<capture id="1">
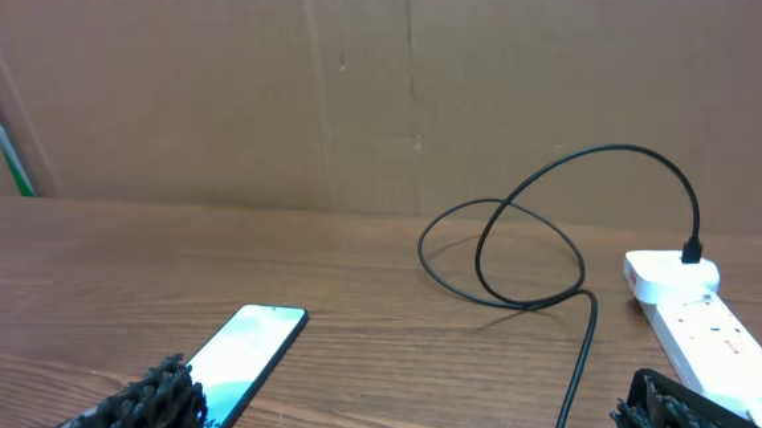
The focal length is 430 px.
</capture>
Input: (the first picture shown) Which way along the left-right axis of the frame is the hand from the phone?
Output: right
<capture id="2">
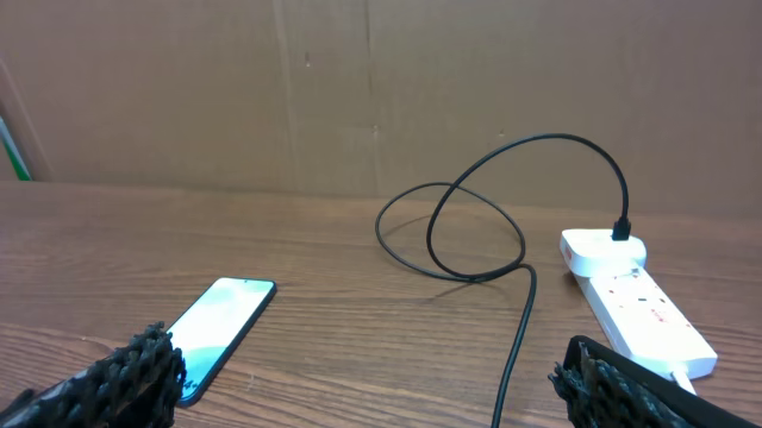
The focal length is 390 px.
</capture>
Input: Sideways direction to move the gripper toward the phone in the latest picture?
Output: left
